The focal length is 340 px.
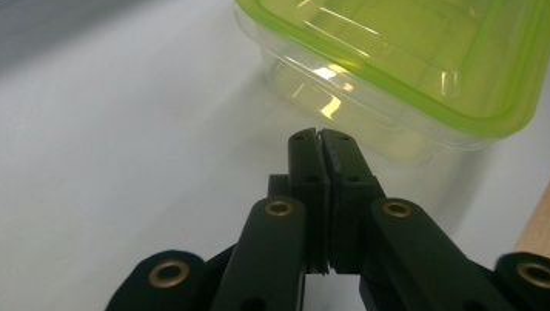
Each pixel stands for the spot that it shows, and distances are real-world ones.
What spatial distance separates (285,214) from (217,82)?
0.103m

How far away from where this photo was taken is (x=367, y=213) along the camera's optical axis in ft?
0.255

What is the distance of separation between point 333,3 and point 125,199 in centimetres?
15.4

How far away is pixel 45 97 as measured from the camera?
0.150 metres

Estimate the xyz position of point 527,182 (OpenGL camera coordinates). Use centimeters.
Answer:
(12.2, -1.3, -15.3)

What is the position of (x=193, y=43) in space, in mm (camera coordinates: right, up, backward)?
(-41, 56, -173)

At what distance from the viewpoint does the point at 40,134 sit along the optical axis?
14.1 centimetres

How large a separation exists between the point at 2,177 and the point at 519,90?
0.190 meters

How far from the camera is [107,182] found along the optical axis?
0.440ft

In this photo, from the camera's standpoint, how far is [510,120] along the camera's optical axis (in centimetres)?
10.3

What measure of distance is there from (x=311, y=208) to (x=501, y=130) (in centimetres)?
6.8

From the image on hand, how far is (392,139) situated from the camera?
0.157 m

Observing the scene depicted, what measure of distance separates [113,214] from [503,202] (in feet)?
0.547

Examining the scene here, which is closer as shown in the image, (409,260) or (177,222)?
(409,260)

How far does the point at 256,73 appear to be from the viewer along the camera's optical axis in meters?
0.168

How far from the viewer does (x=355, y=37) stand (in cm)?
18.6

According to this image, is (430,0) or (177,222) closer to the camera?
(177,222)

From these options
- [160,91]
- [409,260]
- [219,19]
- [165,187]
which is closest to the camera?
[409,260]

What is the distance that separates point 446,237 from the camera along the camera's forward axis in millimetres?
65

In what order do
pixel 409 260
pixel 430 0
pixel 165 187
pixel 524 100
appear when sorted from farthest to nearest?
pixel 430 0
pixel 165 187
pixel 524 100
pixel 409 260

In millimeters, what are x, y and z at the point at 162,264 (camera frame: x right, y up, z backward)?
(-21, -21, -64)

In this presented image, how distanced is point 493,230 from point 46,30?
0.741 ft

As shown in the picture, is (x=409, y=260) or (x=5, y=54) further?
(x=5, y=54)
